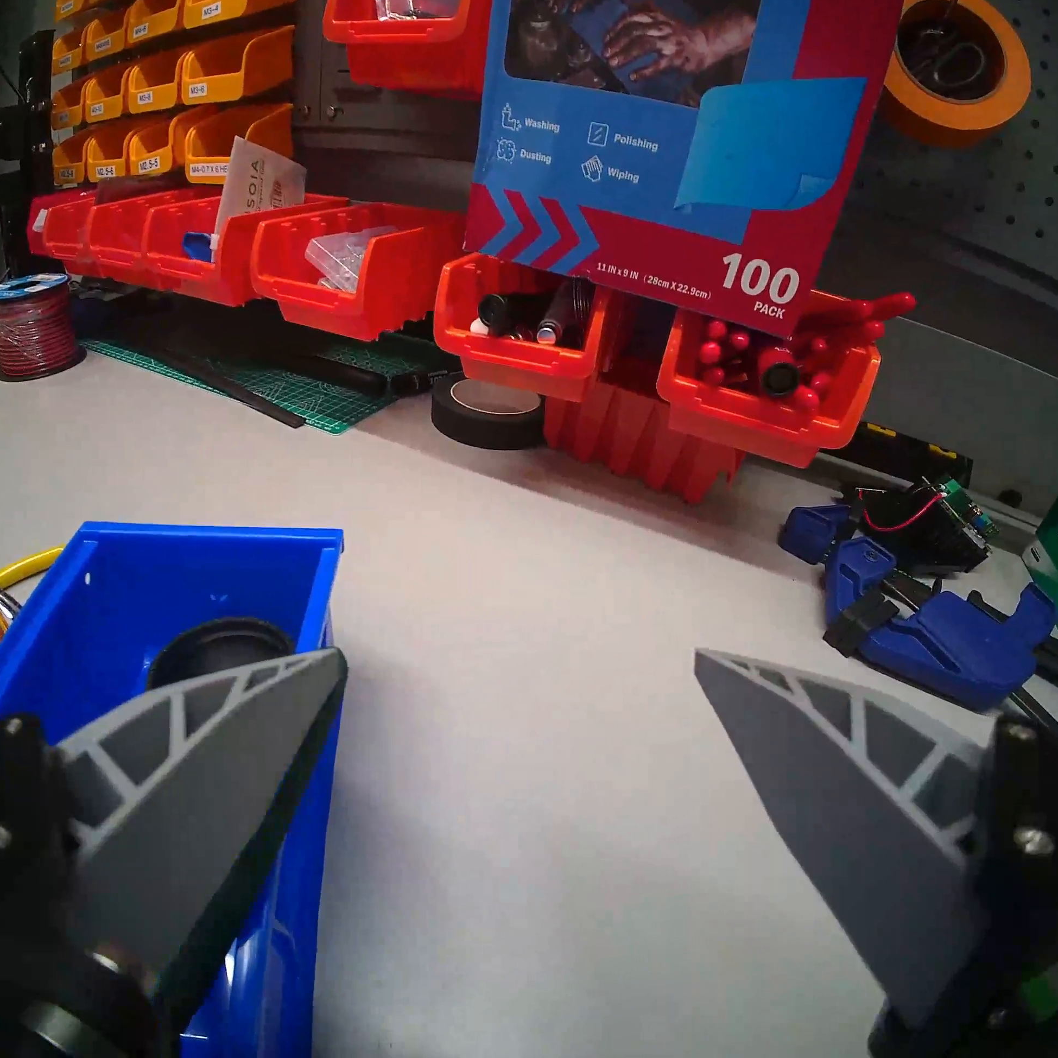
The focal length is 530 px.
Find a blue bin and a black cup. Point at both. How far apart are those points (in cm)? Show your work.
Blue bin: at (192, 559), depth ≈ 20.0 cm
Black cup: at (223, 643), depth ≈ 20.6 cm
Difference in the image plane ≈ 3.6 cm
Depth difference = 20.6 − 20.0 = 0.6 cm
Straight-line distance = √(difference in the image plane² + depth difference²) = √(3.6² + 0.6²) = 3.6 cm
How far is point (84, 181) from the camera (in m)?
0.53
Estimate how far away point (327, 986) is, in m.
0.14
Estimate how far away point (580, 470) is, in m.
0.42
